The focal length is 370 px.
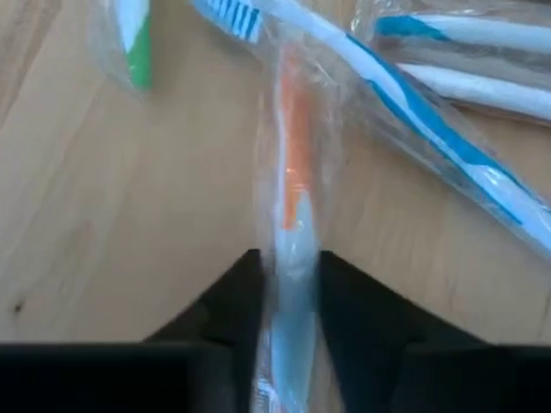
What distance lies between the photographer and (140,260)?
9.6 centimetres

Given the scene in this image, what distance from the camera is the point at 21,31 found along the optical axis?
0.10 m

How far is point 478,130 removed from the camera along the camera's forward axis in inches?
4.19

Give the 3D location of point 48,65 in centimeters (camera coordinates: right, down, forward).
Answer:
(-6.5, -4.0, 10.3)

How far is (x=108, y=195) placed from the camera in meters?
0.10

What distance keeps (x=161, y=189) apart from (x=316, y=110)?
48 millimetres

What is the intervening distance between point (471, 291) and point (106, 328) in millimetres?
96

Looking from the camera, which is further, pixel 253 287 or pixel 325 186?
pixel 325 186

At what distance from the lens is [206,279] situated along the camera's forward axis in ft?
0.32

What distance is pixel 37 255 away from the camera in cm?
9.6

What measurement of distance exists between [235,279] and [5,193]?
69 mm

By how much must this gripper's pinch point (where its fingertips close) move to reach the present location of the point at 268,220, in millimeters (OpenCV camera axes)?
(-8, -14, -9)

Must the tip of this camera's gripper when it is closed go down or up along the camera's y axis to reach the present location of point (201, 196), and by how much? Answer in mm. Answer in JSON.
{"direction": "up", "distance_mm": 20}

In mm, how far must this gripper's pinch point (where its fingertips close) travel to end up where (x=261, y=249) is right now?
15

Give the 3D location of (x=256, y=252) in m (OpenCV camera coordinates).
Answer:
(-0.005, 0.013, 0.101)

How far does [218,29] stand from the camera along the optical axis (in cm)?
10.8

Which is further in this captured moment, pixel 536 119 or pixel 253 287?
pixel 536 119

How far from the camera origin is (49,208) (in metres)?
0.10

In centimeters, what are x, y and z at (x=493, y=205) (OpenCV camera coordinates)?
(5.7, 0.0, 10.1)

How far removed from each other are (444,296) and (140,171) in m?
0.09

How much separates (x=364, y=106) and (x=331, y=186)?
25 mm

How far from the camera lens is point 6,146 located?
3.91 inches

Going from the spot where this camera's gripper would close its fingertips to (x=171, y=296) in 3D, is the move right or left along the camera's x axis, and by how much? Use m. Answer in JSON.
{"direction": "left", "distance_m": 0.032}

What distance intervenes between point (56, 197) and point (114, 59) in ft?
0.14
